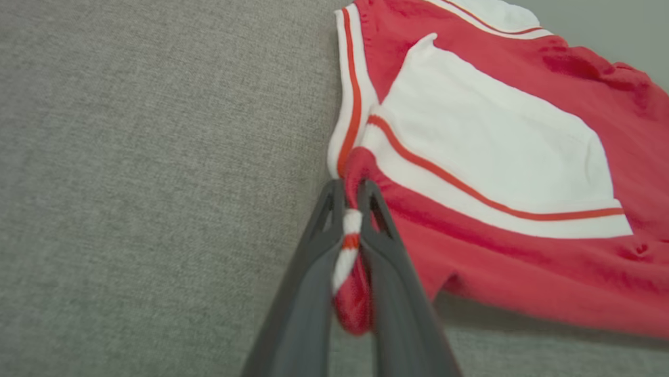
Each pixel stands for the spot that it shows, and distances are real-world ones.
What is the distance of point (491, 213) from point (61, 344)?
161mm

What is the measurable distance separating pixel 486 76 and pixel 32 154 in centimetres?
22.4

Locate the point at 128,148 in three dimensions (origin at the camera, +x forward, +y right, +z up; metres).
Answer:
(0.122, -0.076, 0.015)

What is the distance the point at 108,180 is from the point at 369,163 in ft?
0.30

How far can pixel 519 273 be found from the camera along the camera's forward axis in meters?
0.14

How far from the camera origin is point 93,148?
4.65 inches

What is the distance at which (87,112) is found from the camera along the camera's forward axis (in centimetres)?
12.3

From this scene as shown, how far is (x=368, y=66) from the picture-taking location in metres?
0.18

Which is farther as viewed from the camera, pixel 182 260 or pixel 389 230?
pixel 182 260

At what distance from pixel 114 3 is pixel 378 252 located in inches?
6.79

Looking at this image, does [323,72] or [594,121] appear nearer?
[323,72]

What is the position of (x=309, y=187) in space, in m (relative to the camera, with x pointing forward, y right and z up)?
(0.136, -0.010, 0.001)

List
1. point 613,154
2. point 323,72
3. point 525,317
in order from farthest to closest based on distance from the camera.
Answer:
point 613,154, point 323,72, point 525,317

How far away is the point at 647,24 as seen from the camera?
685mm

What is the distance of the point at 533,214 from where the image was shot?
0.508 ft

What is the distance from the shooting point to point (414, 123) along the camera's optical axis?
15.3 centimetres

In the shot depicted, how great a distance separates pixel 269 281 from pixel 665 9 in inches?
39.81

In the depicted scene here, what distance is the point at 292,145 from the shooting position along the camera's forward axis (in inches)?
5.63

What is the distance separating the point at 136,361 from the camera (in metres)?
0.10

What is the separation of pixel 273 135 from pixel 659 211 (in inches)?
9.37

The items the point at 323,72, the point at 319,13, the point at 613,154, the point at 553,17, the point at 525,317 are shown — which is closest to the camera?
the point at 525,317

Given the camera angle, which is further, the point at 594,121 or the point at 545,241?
the point at 594,121

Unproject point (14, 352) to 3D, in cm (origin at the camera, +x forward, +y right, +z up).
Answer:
(9.1, -9.0, -4.6)
